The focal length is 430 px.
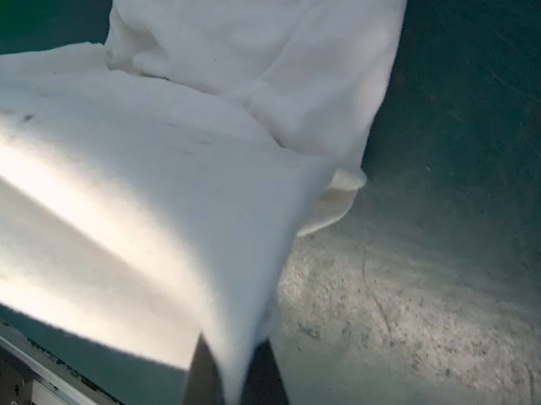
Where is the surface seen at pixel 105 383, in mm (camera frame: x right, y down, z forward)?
(-145, 142, 388)

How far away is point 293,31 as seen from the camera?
0.256 metres

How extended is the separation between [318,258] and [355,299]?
30 millimetres

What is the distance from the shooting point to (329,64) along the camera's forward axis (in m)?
0.250

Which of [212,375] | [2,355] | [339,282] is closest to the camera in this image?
[212,375]

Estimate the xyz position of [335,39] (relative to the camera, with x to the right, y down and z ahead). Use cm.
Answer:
(3.8, -9.1, 24.5)

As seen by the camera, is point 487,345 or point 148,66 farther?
point 148,66

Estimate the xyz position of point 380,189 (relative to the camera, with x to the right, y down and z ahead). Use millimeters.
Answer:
(63, -10, 268)

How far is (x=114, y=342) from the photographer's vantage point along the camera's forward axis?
0.359 ft

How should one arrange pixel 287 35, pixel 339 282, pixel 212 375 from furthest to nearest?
pixel 339 282
pixel 287 35
pixel 212 375

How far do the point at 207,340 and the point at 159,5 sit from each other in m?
0.268

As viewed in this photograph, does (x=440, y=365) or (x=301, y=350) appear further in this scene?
(x=301, y=350)

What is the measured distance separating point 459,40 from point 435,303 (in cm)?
13.8

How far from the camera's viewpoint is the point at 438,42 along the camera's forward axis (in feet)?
0.786

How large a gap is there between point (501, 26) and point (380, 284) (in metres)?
0.150

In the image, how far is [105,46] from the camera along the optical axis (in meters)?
0.319

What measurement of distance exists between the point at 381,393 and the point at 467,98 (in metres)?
0.171

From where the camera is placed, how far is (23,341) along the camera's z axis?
427 mm

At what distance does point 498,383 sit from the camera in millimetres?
267

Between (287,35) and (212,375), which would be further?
(287,35)

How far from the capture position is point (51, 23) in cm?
34.2

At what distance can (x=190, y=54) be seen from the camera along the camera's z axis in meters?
0.285

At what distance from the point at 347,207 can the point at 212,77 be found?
0.388 feet
